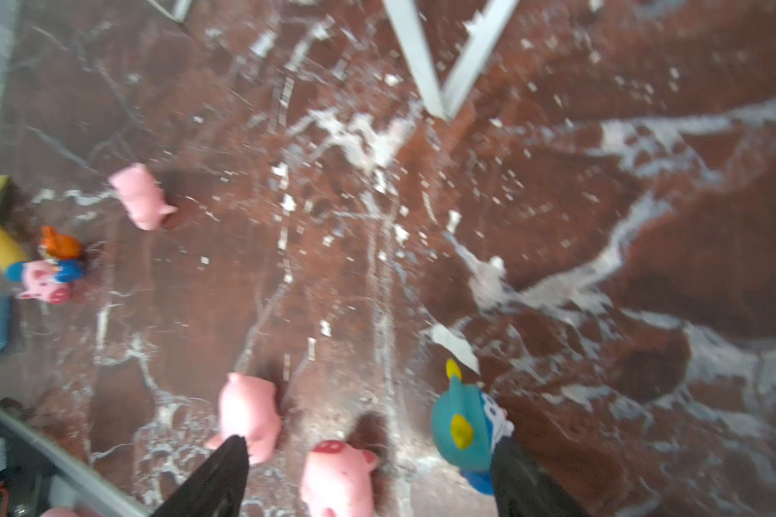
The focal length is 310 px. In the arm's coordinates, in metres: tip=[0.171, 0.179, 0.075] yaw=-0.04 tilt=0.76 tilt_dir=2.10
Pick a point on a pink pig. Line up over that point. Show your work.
Pink pig: at (338, 486)
Going straight down, the gripper lands at: (423, 401)
Error right in the picture ≈ -0.033 m
Error up in the picture ≈ -0.032 m
Picture right, in the arm's axes = (cos(yaw), sin(yaw)) = (cos(-0.04), sin(-0.04)) = (0.999, -0.040)
Picture up, in the arm's axes = (-sin(yaw), cos(yaw)) = (0.040, 0.999)
Move = error right × picture right + error up × picture up = -0.033 × (0.999, -0.040) + (-0.032) × (0.040, 0.999) = (-0.034, -0.031) m
Goal = tip + move = (0.171, 0.179) + (-0.034, -0.031) = (0.137, 0.148) m
Distance to move = √((-0.034)² + (-0.031)²) = 0.046 m
Already lined up (within 0.02 m)? 0.046 ≥ 0.02, so no
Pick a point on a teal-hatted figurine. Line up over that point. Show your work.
Teal-hatted figurine: at (464, 426)
Going straight down, the gripper lands at: (423, 401)
Error right in the picture ≈ 0.027 m
Error up in the picture ≈ 0.002 m
Picture right, in the arm's axes = (cos(yaw), sin(yaw)) = (cos(-0.04), sin(-0.04)) = (0.999, -0.040)
Picture up, in the arm's axes = (-sin(yaw), cos(yaw)) = (0.040, 0.999)
Move = error right × picture right + error up × picture up = 0.027 × (0.999, -0.040) + 0.002 × (0.040, 0.999) = (0.027, 0.001) m
Goal = tip + move = (0.171, 0.179) + (0.027, 0.001) = (0.198, 0.180) m
Distance to move = √(0.027² + 0.001²) = 0.027 m
Already lined up (within 0.02 m)? 0.027 ≥ 0.02, so no
